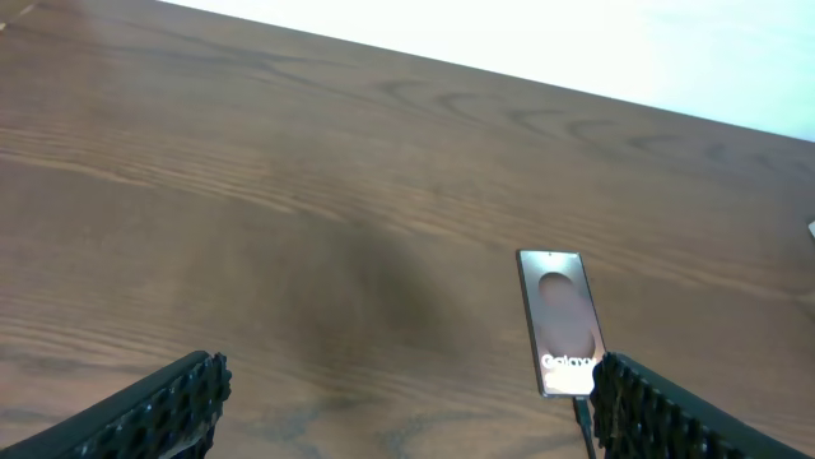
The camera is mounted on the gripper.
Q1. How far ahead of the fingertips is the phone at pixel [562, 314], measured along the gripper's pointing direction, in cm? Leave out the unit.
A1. 29.0

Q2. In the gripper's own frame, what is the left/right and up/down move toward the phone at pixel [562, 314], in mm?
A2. right by 164, then down by 206

